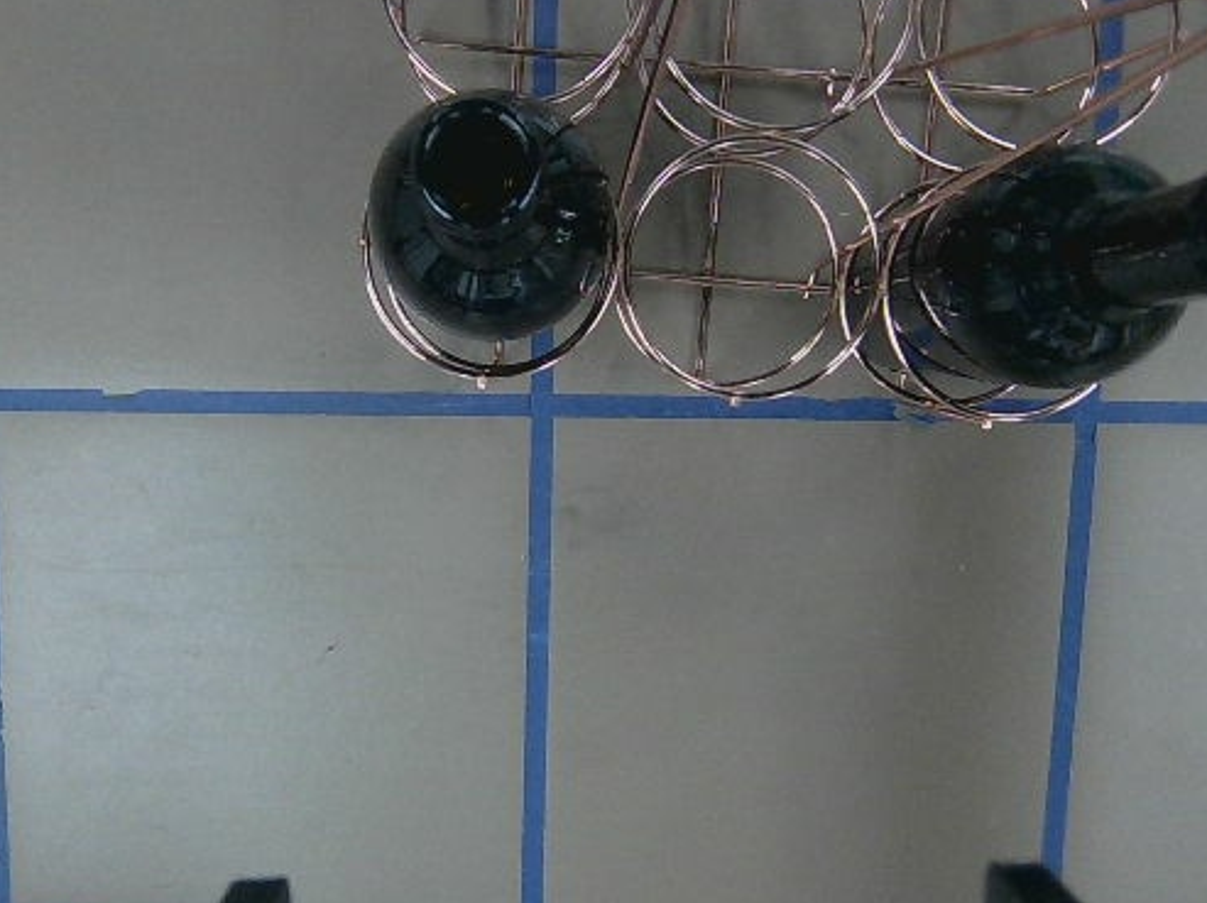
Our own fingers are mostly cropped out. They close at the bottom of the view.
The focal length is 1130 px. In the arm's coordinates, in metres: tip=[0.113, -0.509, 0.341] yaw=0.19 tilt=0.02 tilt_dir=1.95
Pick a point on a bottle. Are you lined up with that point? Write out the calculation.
Bottle: at (488, 209)
Where the gripper would land: (580, 555)
Error right in the image ≈ -0.023 m
Error up in the image ≈ 0.109 m
Image right, in the arm's axes = (cos(yaw), sin(yaw)) = (cos(0.19), sin(0.19)) = (0.982, 0.189)
Image up, in the arm's axes = (-sin(yaw), cos(yaw)) = (-0.189, 0.982)
Move = error right * image right + error up * image up = -0.023 * (0.982, 0.189) + 0.109 * (-0.189, 0.982) = (-0.043, 0.103) m
Goal = tip + move = (0.113, -0.509) + (-0.043, 0.103) = (0.070, -0.406) m
Length of the move = sqrt((-0.043)^2 + 0.103^2) = 0.112 m
Lined up (within 0.02 m)? 0.112 >= 0.02, so no
